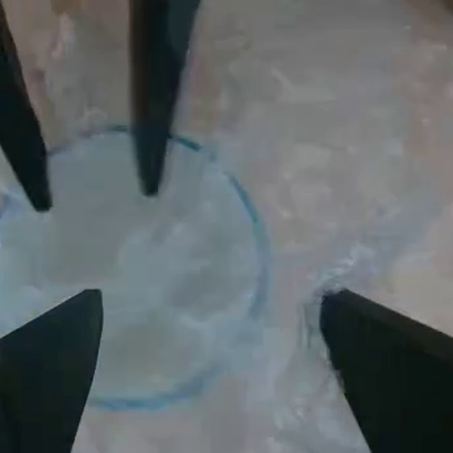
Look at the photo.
[request] Distance of the blue-rimmed disc @ (166, 249) from the lens, in inches?
[reply] ~9 in
[request] Does reaching the blue-rimmed disc @ (166, 249) mean moving the hand left or right?
[reply] Left
